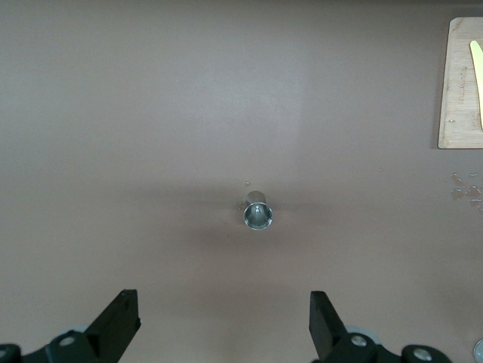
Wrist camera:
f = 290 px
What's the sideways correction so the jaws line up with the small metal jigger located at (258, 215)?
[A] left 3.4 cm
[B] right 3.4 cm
[B] right 3.4 cm
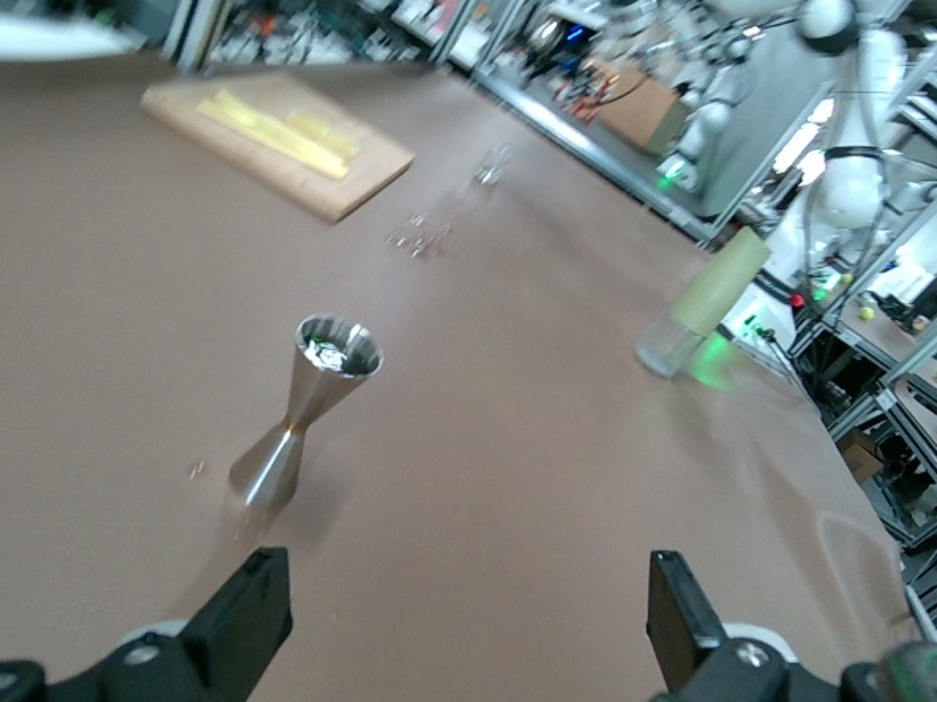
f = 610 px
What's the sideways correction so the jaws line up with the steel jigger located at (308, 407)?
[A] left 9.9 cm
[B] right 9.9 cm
[A] left 9.9 cm
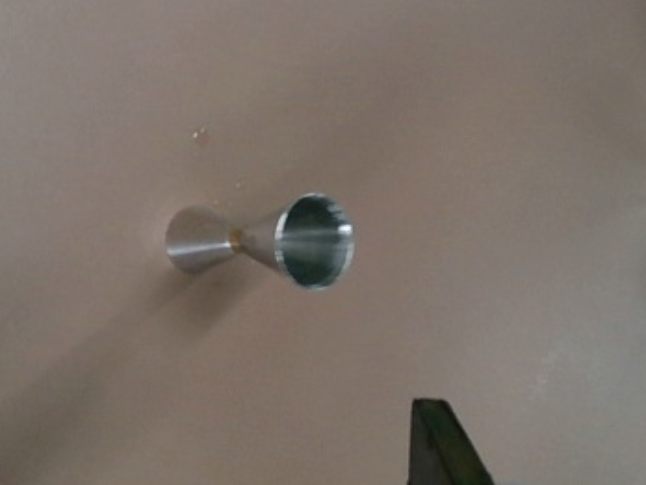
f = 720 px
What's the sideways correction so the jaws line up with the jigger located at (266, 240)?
right 2.0 cm
